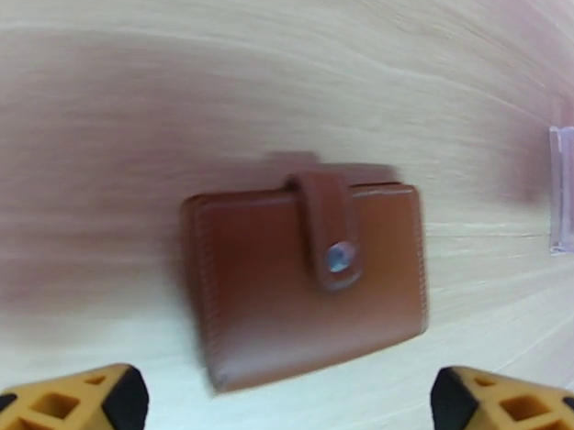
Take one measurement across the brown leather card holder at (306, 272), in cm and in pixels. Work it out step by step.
True span ~ 7.5 cm
Edge pixels: (289, 177), (330, 364)
Span in pixels = sqrt((330 - 289)**2 + (364 - 177)**2) = 191 px
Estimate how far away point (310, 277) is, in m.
0.14
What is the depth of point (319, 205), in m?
0.14
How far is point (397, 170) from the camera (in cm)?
18.4
